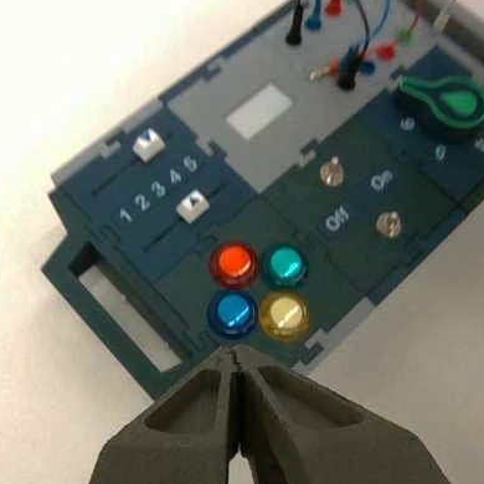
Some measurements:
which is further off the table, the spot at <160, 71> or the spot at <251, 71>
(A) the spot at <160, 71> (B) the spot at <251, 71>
B
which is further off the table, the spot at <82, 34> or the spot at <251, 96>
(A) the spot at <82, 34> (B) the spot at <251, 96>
B
